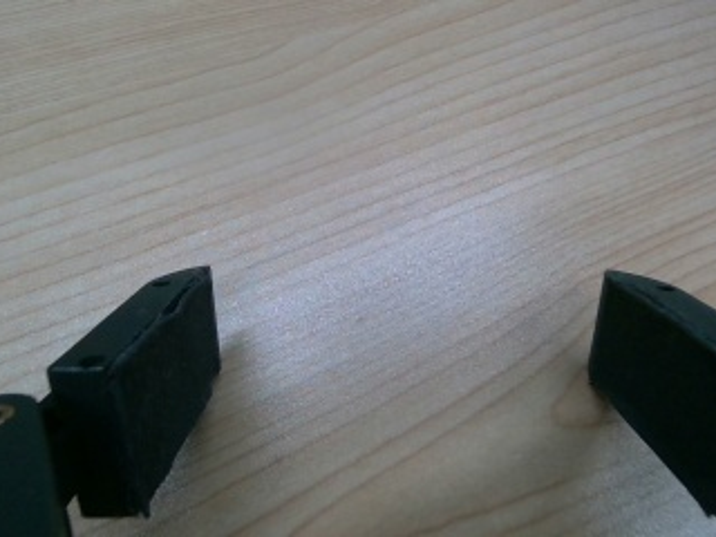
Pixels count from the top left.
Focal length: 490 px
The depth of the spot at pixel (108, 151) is 13.0 centimeters.
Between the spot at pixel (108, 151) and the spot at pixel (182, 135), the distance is 2.0 centimeters.
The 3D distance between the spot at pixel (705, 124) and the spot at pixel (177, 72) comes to 15.4 centimeters.
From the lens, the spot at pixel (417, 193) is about 12.4 centimeters away.
